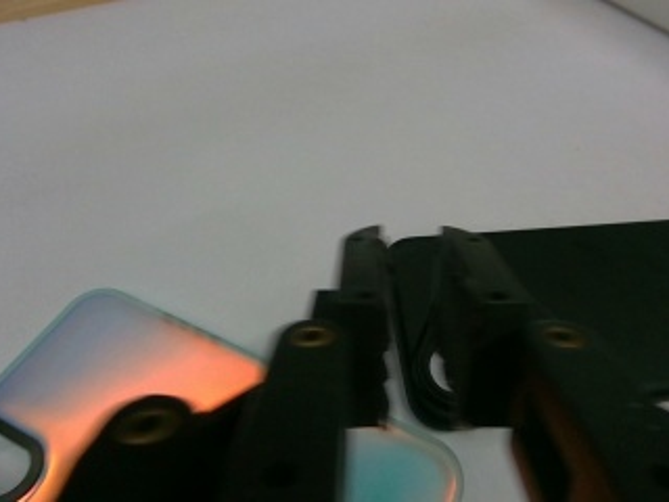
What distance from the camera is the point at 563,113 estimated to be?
9.91 inches

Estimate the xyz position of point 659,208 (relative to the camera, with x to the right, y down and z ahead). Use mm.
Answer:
(159, -21, 209)

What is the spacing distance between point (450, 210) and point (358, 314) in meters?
0.143

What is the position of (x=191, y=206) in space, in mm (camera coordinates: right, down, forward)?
(-64, -20, 209)

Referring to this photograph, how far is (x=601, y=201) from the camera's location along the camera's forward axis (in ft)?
0.693

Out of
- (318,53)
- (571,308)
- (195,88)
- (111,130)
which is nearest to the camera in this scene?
(571,308)

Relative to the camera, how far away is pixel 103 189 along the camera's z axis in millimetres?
215

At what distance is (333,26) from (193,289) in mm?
215

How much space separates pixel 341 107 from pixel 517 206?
0.110 m

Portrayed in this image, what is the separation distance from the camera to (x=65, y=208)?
208 millimetres

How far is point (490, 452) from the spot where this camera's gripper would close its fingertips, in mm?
74

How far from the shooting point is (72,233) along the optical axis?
0.200 meters

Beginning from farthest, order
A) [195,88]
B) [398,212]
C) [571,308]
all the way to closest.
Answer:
[195,88] → [398,212] → [571,308]

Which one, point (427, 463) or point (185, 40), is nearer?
point (427, 463)

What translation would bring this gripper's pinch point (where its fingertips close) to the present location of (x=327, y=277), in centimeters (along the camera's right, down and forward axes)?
(-2.1, 0.3, 7.3)

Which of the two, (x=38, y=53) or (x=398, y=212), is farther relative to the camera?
(x=38, y=53)

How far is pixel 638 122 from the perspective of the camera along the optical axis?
24.8cm

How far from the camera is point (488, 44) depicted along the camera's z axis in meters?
0.296

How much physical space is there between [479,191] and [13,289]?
20.1 cm

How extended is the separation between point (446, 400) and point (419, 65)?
0.212 meters

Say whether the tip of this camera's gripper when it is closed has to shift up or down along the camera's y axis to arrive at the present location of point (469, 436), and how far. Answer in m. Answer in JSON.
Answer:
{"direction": "down", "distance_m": 0.054}

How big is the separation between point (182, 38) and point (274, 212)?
162 millimetres

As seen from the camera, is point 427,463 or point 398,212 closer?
point 427,463

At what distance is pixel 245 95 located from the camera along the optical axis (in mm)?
259

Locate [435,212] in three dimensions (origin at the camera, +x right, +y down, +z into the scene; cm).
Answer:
(4.7, -1.8, 20.7)

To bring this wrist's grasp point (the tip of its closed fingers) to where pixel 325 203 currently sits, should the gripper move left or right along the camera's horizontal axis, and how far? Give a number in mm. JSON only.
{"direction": "left", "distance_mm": 22}

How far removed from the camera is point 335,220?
20.4 centimetres
